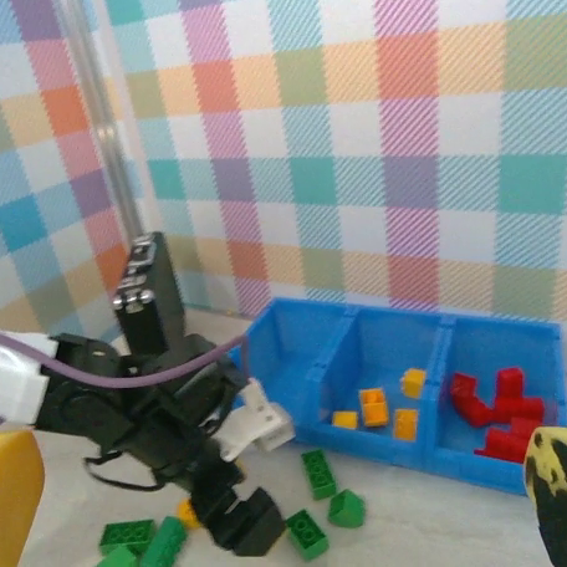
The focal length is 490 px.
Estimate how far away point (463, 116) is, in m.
0.705
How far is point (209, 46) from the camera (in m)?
0.858
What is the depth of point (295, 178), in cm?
88.9
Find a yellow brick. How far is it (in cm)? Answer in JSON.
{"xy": [412, 381], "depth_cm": 75.0}
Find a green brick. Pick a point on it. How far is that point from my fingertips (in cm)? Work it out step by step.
Where the fingertips would meet: at (283, 454), depth ≈ 9.3 cm
Green brick: at (307, 536), depth ≈ 55.7 cm
Forward = object depth - fingertip depth = 55.7 - 9.3 = 46.4 cm
Right of the fingertips ≈ 3.6 cm
Down from the fingertips ≈ 27.0 cm
Distance = sqrt(forward^2 + right^2 + down^2) = sqrt(46.4^2 + 3.6^2 + 27.0^2) = 53.8 cm
